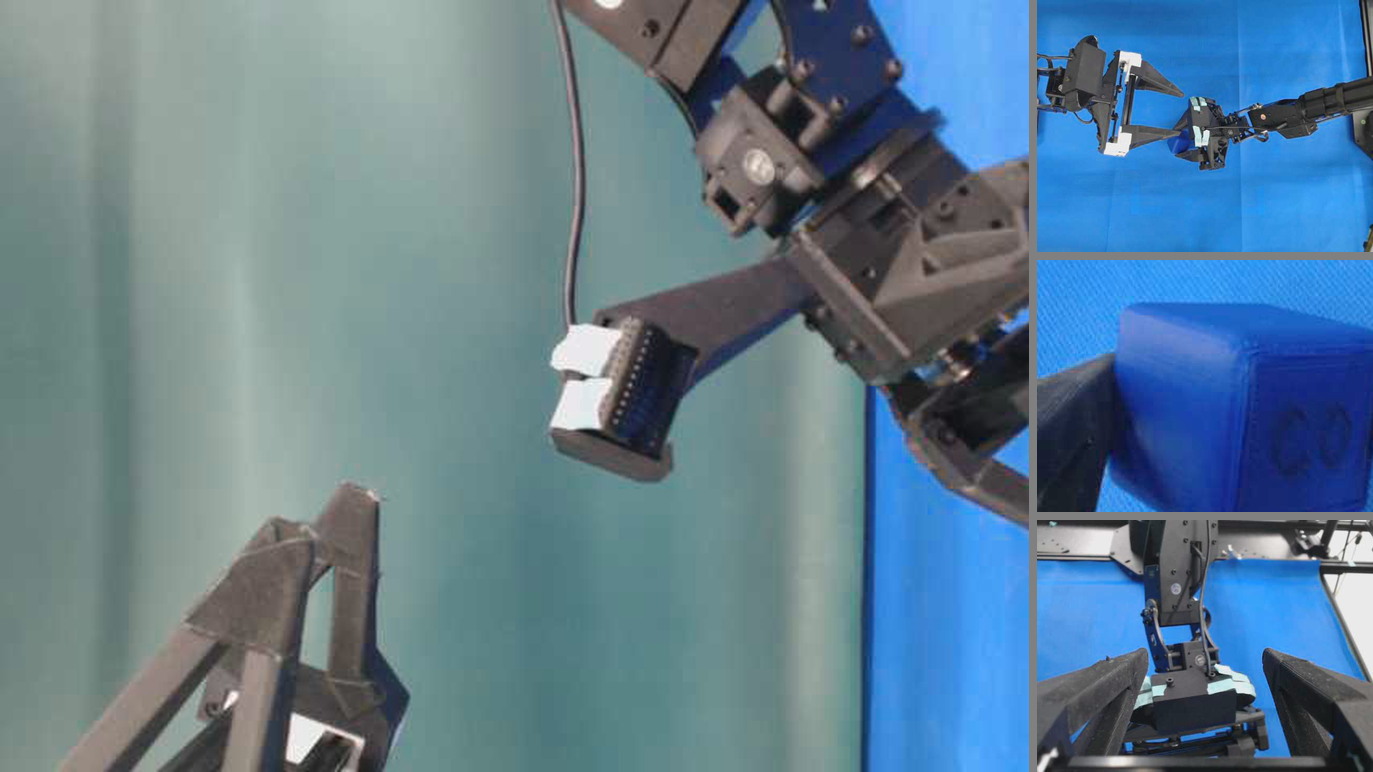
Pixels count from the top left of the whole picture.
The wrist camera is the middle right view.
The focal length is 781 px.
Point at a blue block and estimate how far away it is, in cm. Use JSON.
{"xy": [1242, 418], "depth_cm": 12.3}
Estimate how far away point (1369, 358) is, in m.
0.138
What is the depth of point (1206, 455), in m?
0.127
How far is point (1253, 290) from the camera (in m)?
0.196
